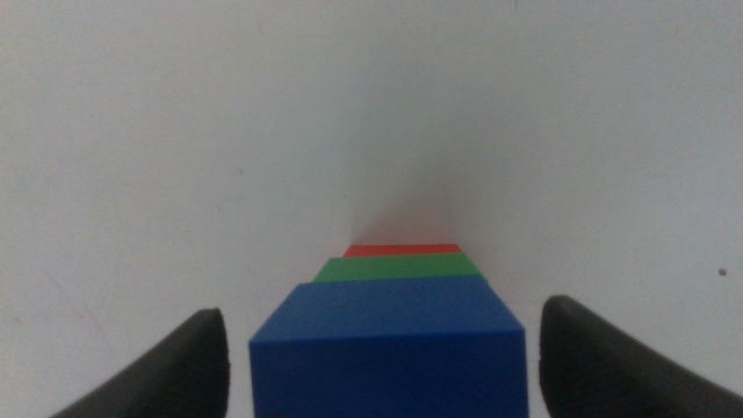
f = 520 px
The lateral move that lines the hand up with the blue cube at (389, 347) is 0.001 meters left.
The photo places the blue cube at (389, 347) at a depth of 0.119 meters.
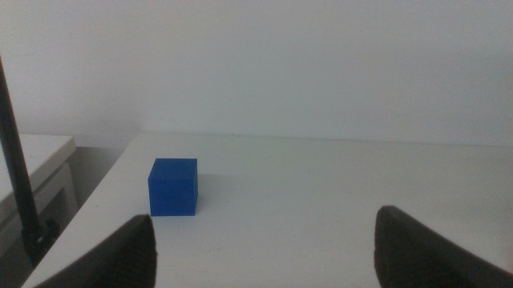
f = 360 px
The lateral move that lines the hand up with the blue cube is 0.099 meters left.
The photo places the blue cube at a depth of 0.418 meters.
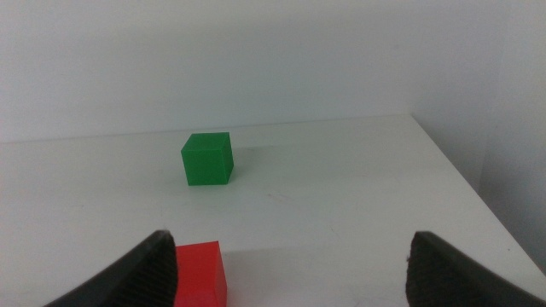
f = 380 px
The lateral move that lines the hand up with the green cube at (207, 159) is 0.086 meters left.
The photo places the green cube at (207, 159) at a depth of 0.469 meters.
